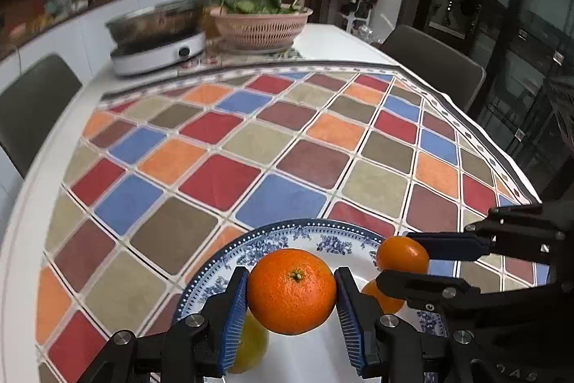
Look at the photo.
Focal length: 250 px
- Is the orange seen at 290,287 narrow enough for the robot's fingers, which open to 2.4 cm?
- No
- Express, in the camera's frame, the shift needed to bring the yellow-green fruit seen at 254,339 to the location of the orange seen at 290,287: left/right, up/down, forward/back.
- Right: 2.2 cm / up: 4.7 cm / back: 4.1 cm
